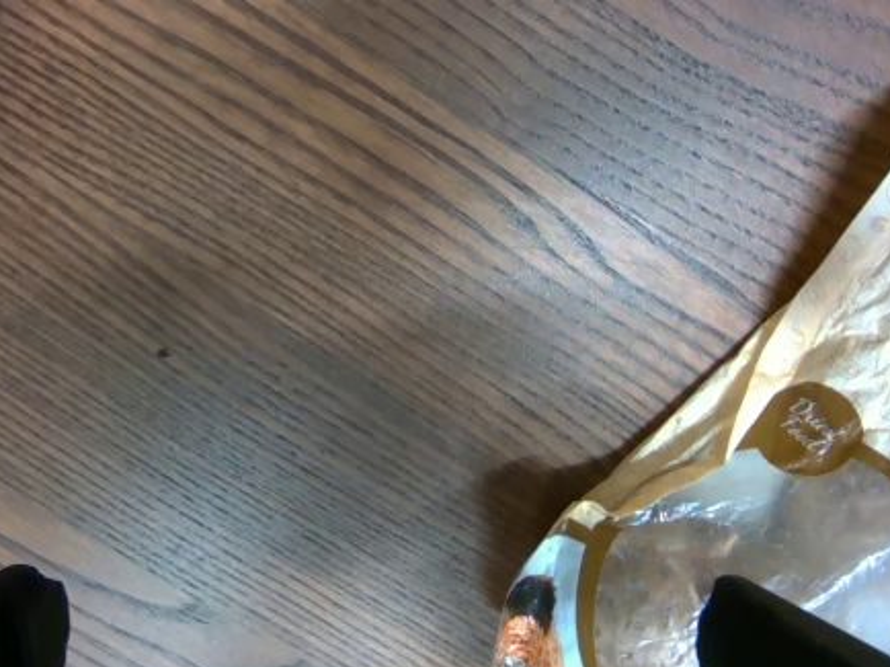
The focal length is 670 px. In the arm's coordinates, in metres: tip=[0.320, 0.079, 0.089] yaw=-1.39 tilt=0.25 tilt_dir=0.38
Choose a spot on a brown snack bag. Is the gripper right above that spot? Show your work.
Brown snack bag: at (821, 483)
Where the gripper would land: (391, 416)
Offset right in the picture ~ 0.105 m
Offset up in the picture ~ -0.007 m
Picture right, in the arm's axes = (cos(yaw), sin(yaw)) = (cos(-1.39), sin(-1.39)) = (0.180, -0.984)
Picture up, in the arm's axes = (-sin(yaw), cos(yaw)) = (0.984, 0.180)
Move = offset right * picture right + offset up * picture up = 0.105 * (0.180, -0.984) + (-0.007) * (0.984, 0.180) = (0.012, -0.105) m
Goal = tip + move = (0.320, 0.079) + (0.012, -0.105) = (0.332, -0.026) m
Distance to move = sqrt(0.012**2 + (-0.105)**2) = 0.106 m
Lined up (within 0.02 m)? 0.106 >= 0.02, so no
